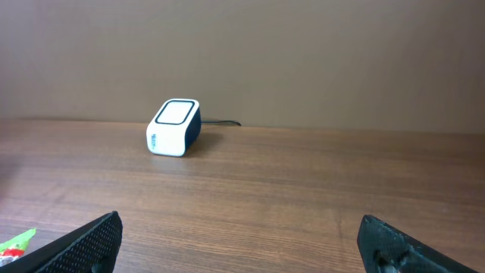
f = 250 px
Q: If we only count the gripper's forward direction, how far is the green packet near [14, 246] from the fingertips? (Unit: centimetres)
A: 12.9
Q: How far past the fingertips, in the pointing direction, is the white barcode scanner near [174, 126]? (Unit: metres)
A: 0.391
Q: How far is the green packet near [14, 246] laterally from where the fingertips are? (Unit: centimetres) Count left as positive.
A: 26.1
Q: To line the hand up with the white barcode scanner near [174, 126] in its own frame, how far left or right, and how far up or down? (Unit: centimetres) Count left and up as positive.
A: (13.7, -12.0)
